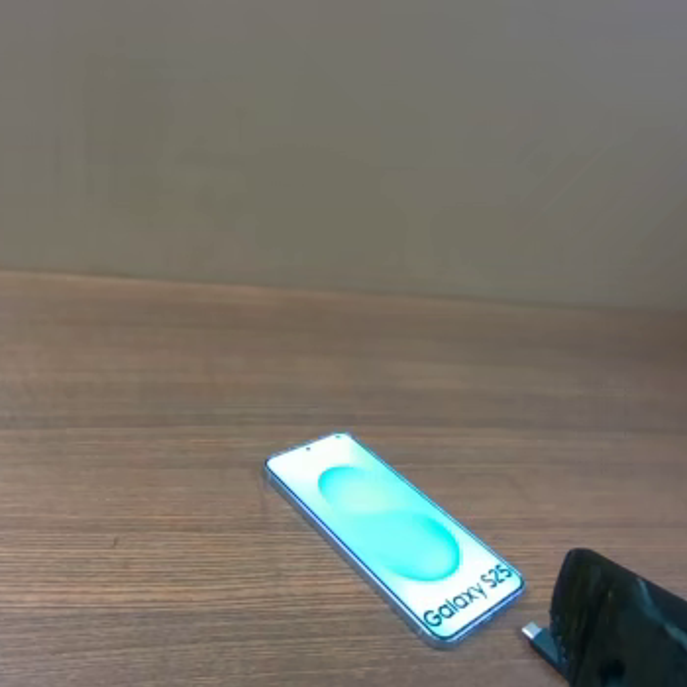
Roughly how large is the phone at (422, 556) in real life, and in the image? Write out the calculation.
Real size ≈ 14.4 cm
Endpoints: (311, 442), (483, 619)
Size in pixels = sqrt((483 - 311)^2 + (619 - 442)^2) = 247 px
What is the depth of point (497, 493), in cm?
39.9
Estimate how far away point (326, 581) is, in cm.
32.1
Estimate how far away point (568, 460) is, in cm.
44.1
